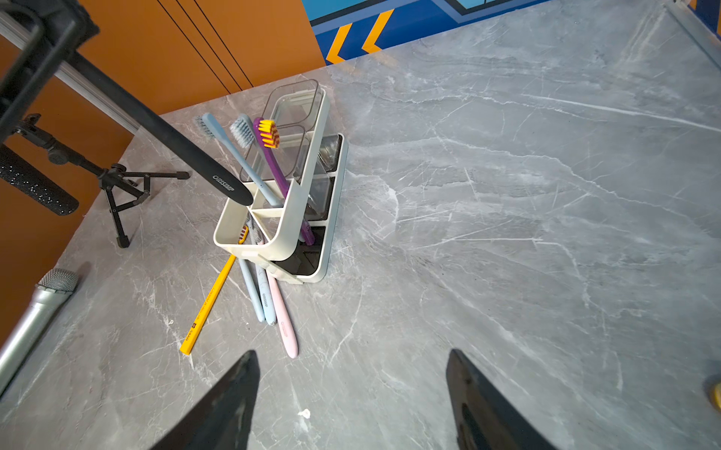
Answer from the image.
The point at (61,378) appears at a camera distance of 15.4 inches.
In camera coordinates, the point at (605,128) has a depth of 11.8 inches.
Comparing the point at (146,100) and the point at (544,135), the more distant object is the point at (146,100).
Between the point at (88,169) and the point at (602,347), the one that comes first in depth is the point at (602,347).
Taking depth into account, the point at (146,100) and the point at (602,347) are 39.6 inches apart.
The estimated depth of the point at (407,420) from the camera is 9.3 inches.
